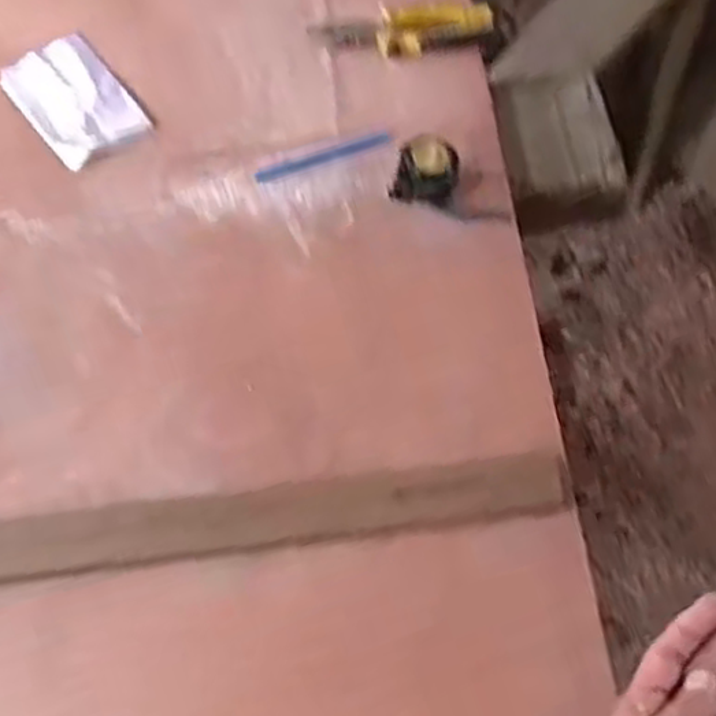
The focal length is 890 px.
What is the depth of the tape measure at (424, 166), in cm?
85.3
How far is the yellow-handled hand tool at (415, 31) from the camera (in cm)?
94.8
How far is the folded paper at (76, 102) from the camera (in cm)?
92.3
